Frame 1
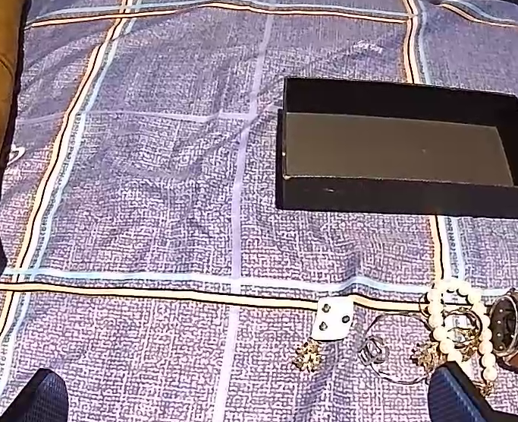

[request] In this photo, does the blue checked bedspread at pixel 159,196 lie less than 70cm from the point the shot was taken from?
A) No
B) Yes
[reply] B) Yes
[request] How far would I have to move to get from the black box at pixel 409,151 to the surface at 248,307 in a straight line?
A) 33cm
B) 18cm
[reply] B) 18cm
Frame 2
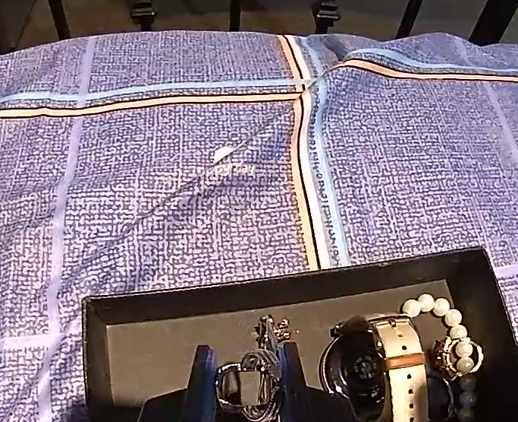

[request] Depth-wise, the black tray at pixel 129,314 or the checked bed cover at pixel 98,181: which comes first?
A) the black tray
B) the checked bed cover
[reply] A) the black tray
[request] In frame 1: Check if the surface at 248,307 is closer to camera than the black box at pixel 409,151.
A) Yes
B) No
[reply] A) Yes
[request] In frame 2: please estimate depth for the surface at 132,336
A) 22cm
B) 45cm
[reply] A) 22cm
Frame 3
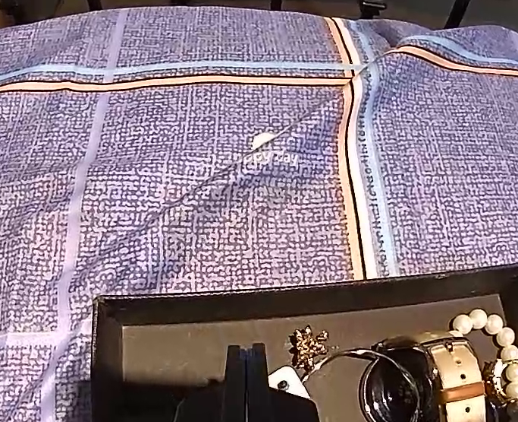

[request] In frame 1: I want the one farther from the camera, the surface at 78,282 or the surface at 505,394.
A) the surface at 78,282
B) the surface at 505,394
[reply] A) the surface at 78,282
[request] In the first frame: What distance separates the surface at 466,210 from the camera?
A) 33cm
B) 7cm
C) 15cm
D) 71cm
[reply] A) 33cm
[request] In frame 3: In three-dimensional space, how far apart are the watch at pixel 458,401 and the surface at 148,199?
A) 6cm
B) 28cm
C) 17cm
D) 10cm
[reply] C) 17cm
